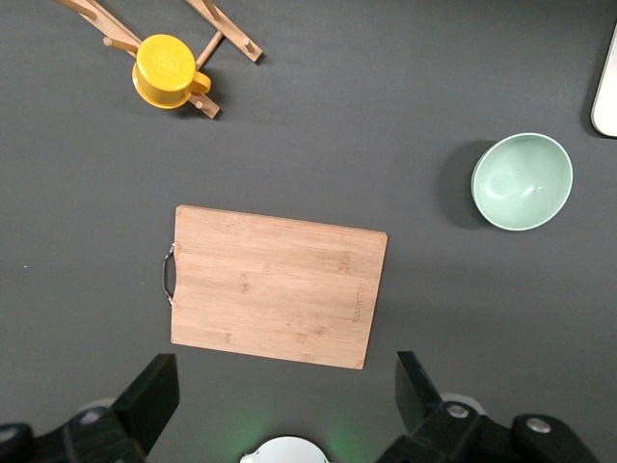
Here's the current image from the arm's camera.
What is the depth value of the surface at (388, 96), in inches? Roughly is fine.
21 inches

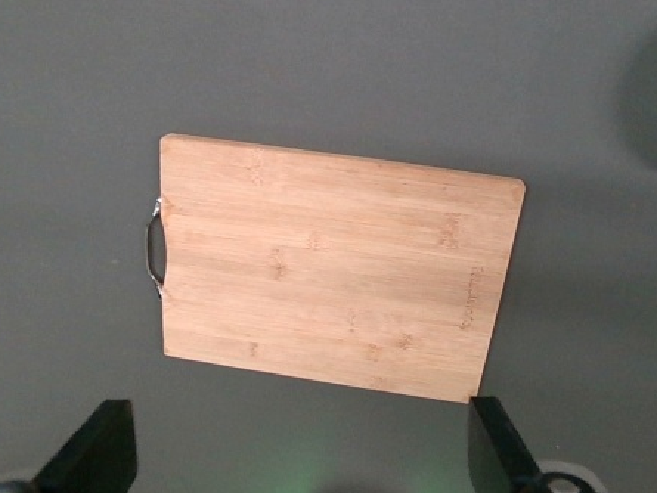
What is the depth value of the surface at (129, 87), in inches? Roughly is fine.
21 inches

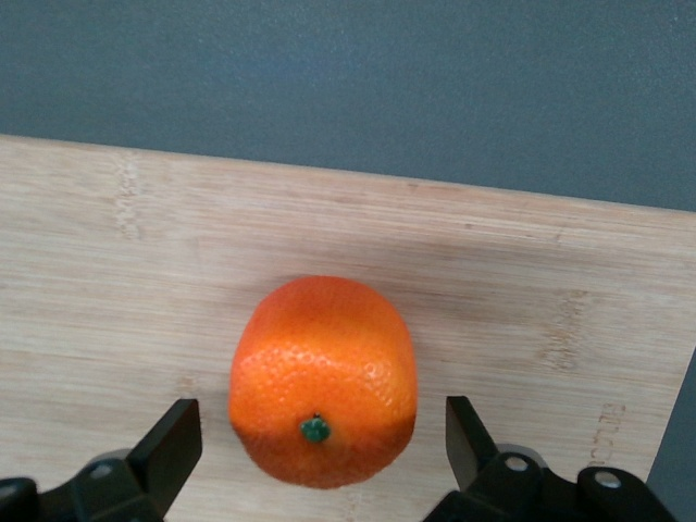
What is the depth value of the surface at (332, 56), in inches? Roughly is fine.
6 inches

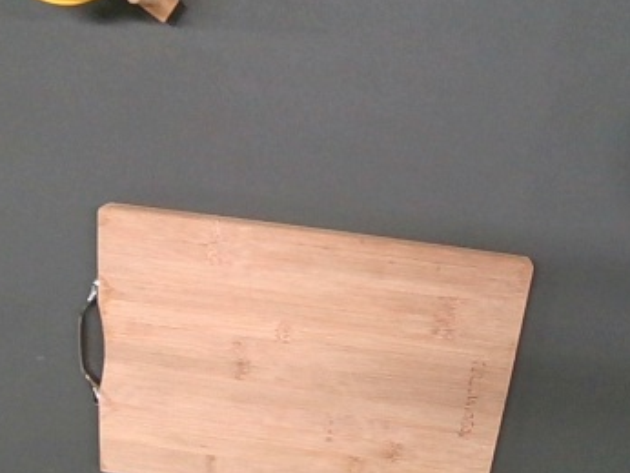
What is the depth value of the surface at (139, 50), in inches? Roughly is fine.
21 inches

